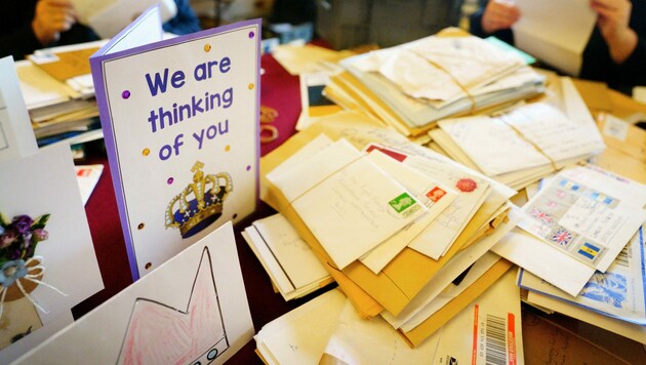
the manila envelope @ (x=357, y=273) z-depth: 50.5 cm
est. distance the surface at (x=522, y=191) to the manila envelope @ (x=357, y=273): 26.3 cm
distance camera to the purple border card @ (x=178, y=132): 47.6 cm
depth of the pile of envelope @ (x=391, y=218): 52.7 cm
farthest of the white envelope @ (x=452, y=272) and the surface at (x=522, y=191): The surface at (x=522, y=191)
farthest of the surface at (x=467, y=137) and the surface at (x=411, y=203): The surface at (x=467, y=137)
camera-to-brown envelope @ (x=456, y=303) distance: 50.7 cm
the surface at (x=371, y=93) depth (from camera): 77.6 cm
